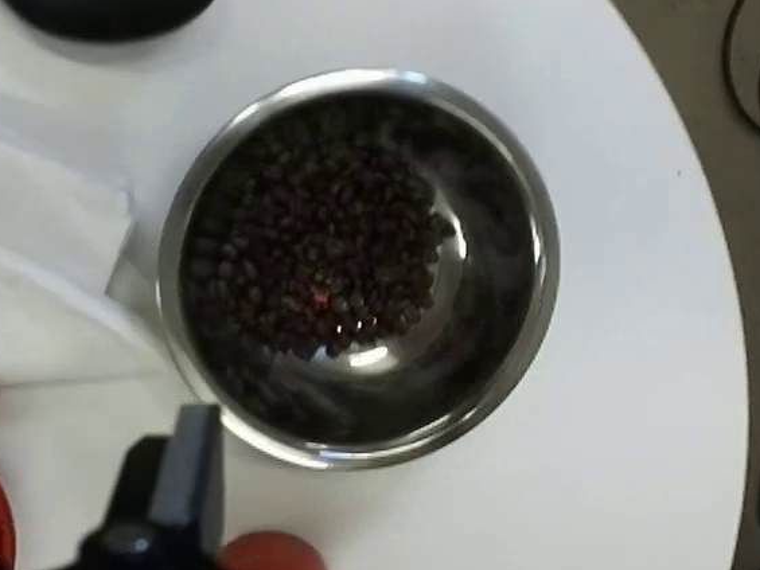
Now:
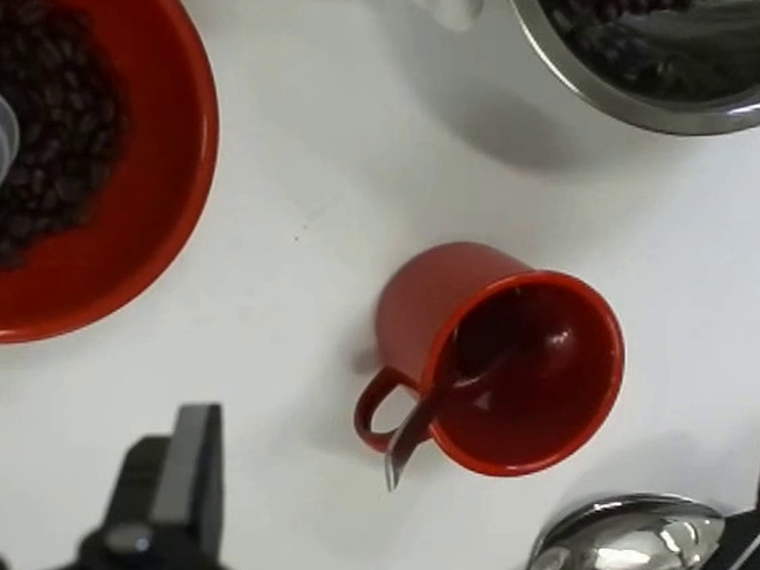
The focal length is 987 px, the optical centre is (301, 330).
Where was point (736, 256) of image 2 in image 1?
[498, 509]
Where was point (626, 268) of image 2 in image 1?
[401, 533]
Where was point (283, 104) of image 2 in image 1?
[86, 461]
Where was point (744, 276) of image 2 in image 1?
[509, 523]
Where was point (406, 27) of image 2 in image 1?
[174, 391]
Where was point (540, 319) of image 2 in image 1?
out of view
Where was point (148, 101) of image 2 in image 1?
out of view
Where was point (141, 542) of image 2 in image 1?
on the gripper
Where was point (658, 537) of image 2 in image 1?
out of view
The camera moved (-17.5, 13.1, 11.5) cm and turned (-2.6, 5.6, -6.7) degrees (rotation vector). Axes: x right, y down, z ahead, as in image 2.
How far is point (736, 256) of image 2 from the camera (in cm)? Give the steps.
In image 1: (498, 509)
Lens distortion: small
With the camera's turn undone = (498, 509) rotated by (2.6, -5.6, 6.7) degrees = (379, 477)
Parallax in x = 379 - 736 = -357 px
Pixels from centre = 379 - 301 = 78 px
Depth = (focal length · move right - pixels from centre · move ahead) / parallax = (987 · (-17.5) - 78 · 11.5) / (-357) = (-17272.5 - 897) / (-357) = -18169.5 / (-357) = 50.9 cm
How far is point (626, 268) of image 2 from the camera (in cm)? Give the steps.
In image 1: (401, 533)
Lens distortion: small
With the camera's turn undone = (401, 533) rotated by (2.6, -5.6, 6.7) degrees = (283, 491)
Parallax in x = 283 - 626 = -343 px
Pixels from centre = 283 - 301 = -18 px
Depth = (focal length · move right - pixels from centre · move ahead) / parallax = (987 · (-17.5) - (-18) · 11.5) / (-343) = (-17272.5 - (-207)) / (-343) = -17065.5 / (-343) = 49.8 cm
